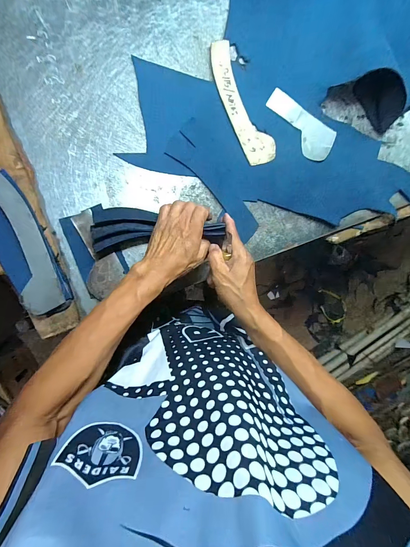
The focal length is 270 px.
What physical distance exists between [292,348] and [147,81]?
0.484 m

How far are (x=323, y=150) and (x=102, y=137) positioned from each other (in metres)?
0.384

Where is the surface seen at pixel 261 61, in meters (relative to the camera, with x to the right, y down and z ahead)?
(0.098, -0.369, 0.466)

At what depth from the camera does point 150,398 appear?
11.97 inches

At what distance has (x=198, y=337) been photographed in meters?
0.394

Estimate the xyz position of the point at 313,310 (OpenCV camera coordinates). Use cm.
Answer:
(61.0, 20.6, 150.8)

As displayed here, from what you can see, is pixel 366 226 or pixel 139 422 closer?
pixel 139 422

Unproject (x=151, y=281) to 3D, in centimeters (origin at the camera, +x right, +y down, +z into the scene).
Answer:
(-7.5, 1.1, 37.6)

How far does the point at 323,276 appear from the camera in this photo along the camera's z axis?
1.484m

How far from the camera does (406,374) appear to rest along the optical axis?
4.877ft

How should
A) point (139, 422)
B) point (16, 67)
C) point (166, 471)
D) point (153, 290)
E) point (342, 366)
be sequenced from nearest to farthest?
1. point (166, 471)
2. point (139, 422)
3. point (153, 290)
4. point (16, 67)
5. point (342, 366)

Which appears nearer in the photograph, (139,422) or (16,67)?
(139,422)

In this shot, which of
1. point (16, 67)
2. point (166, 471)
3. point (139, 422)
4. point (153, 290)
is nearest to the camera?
point (166, 471)

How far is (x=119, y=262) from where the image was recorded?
45.0cm

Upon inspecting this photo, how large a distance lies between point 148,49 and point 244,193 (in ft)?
0.926

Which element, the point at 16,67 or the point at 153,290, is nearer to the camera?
the point at 153,290

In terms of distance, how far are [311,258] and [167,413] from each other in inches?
52.96

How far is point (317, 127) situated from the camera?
475mm

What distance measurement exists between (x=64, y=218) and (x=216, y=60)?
0.364m

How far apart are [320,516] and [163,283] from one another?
0.287 meters

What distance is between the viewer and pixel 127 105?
445mm

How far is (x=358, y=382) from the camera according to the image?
1.467 metres

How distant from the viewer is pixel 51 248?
0.437 m
